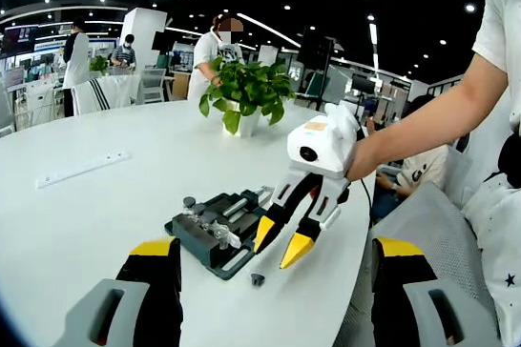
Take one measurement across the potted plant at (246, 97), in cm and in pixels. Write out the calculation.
Actual size ≈ 29.3 cm
Edge pixels: (204, 94), (283, 101)
Size in the image = sqrt((283 - 204)^2 + (101 - 94)^2) = 79 px
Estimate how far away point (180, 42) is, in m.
4.947
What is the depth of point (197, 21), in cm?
474.9
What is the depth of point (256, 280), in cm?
22.1
